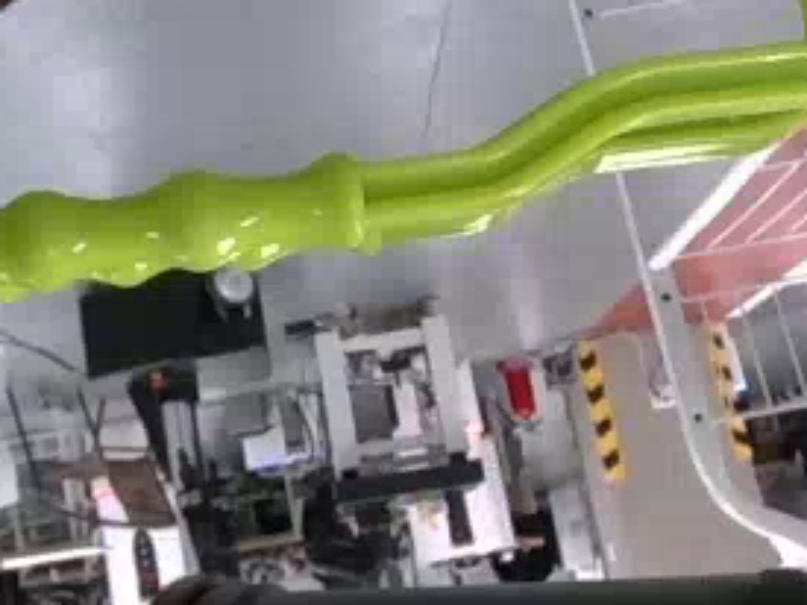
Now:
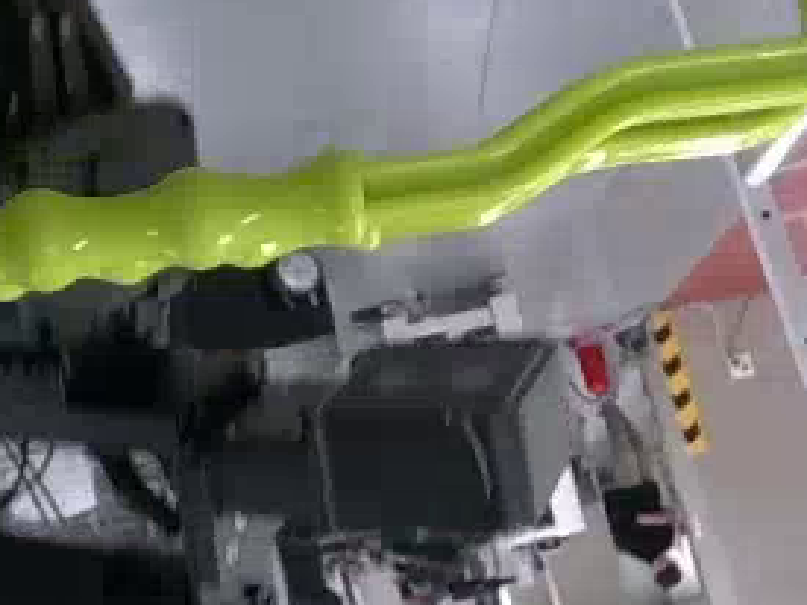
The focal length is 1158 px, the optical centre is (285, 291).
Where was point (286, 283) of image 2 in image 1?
[222, 294]
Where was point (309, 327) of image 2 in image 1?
[240, 338]
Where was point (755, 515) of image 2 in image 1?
[667, 544]
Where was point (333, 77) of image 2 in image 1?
[279, 99]
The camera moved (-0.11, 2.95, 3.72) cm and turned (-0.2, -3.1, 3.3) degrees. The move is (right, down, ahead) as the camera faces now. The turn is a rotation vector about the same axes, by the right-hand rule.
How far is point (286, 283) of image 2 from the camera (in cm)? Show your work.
Same point in image 1: (222, 294)
Lens distortion: small
Without the rotation = (222, 294) rotated by (0.2, 3.1, -3.3) degrees = (285, 292)
Parallax in y = 292 - 283 = 9 px, too small to triangulate
Estimated depth ≈ 349.3 cm
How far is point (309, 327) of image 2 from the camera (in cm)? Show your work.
Same point in image 1: (240, 338)
Lens distortion: small
Without the rotation = (240, 338) rotated by (0.2, 3.1, -3.3) degrees = (305, 335)
Parallax in y = 335 - 327 = 8 px, too small to triangulate
Estimated depth ≈ 344.0 cm
